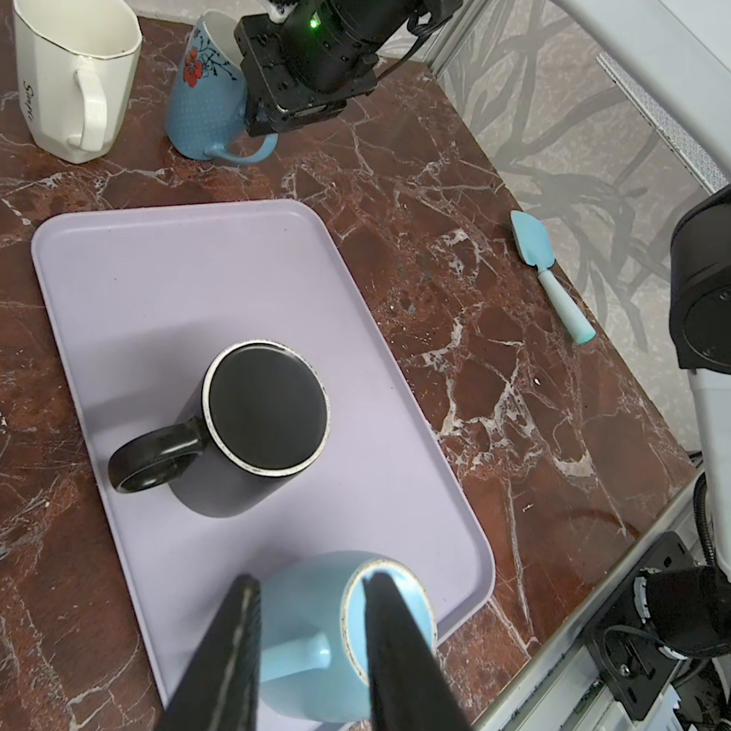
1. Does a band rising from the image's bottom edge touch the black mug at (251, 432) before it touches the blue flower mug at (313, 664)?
no
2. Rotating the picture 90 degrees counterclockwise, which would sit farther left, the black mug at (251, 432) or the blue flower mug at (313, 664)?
the black mug
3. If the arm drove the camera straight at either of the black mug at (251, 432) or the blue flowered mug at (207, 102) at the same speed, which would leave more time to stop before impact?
the blue flowered mug
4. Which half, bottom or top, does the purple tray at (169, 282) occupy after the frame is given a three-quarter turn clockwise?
bottom
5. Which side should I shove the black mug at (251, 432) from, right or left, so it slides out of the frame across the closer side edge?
right
